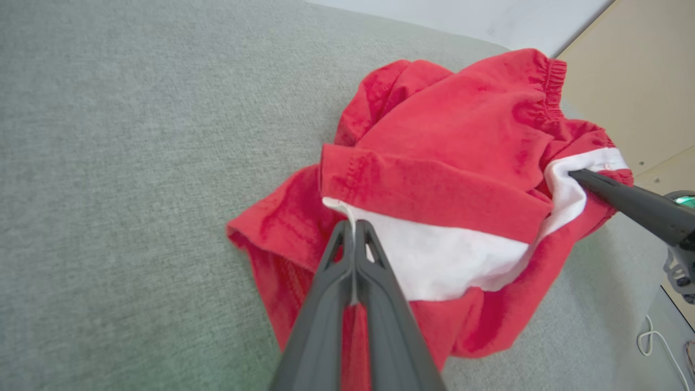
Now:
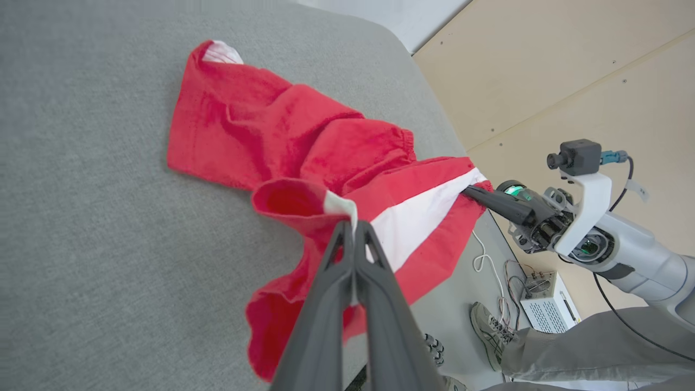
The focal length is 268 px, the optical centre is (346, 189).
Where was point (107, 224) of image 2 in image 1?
[92, 197]
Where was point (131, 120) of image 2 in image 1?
[175, 67]
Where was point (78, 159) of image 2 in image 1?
[85, 103]
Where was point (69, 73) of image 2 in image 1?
[116, 20]
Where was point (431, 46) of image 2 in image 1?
hidden
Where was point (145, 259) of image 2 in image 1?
[138, 266]
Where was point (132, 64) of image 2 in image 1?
[194, 19]
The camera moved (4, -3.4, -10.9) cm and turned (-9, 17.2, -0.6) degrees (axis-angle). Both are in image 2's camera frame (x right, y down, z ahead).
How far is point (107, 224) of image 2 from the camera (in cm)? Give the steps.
Match in image 1: (92, 197)
Lens distortion: too large to triangulate
Estimated depth ≈ 17.1 cm
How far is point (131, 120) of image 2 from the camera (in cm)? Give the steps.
Match in image 1: (175, 67)
Lens distortion: too large to triangulate
Estimated depth ≈ 20.8 cm
